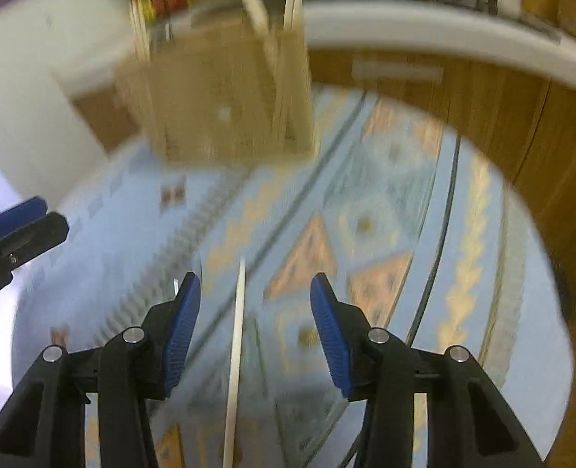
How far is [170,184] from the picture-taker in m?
0.30

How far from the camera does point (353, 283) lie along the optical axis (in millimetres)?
209

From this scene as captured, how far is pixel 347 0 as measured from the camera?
332mm

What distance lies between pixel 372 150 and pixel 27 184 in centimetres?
66.0

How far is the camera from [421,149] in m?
0.28

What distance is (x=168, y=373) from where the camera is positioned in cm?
7.0

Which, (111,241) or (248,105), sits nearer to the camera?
(248,105)

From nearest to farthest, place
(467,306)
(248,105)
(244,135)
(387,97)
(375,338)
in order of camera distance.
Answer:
(375,338) → (467,306) → (248,105) → (244,135) → (387,97)

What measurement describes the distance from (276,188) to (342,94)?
0.19 metres

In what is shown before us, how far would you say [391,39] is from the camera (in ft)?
1.01

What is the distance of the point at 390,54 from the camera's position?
33.5 cm

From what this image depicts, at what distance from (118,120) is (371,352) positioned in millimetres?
683

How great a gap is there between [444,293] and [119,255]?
0.30 metres

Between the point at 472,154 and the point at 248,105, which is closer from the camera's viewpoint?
the point at 248,105

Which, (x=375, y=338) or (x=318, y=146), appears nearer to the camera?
(x=375, y=338)

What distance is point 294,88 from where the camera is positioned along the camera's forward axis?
0.711 ft

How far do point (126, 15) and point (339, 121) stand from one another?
796 mm

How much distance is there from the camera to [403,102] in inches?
15.76

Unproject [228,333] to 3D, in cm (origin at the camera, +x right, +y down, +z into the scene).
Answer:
(-4.3, 7.5, 20.0)

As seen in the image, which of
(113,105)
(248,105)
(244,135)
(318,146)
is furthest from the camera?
(113,105)

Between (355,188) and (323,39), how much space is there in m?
0.24

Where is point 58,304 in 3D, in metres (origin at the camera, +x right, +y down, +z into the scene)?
(-0.246, 0.084, 0.228)

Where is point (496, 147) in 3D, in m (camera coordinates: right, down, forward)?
(0.411, -0.156, 0.421)
